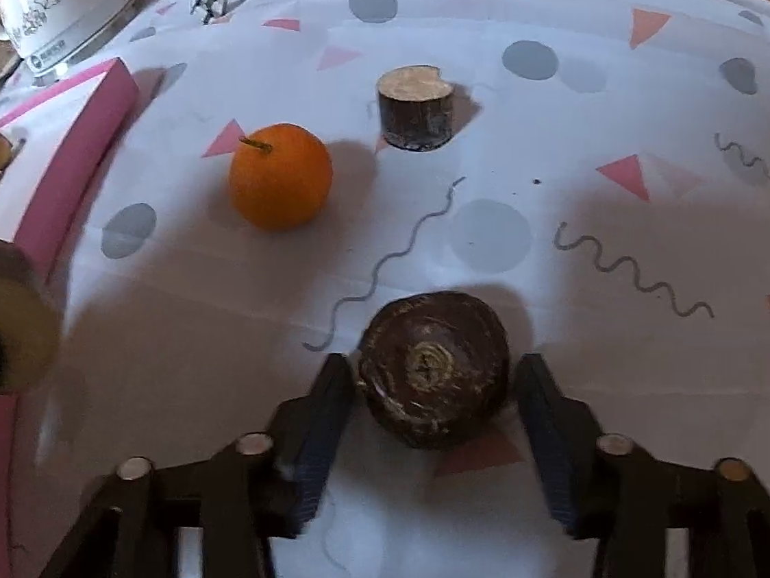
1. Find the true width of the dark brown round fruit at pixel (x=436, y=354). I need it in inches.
1.6 in.
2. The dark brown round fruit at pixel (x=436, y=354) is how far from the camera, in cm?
10.8 cm.
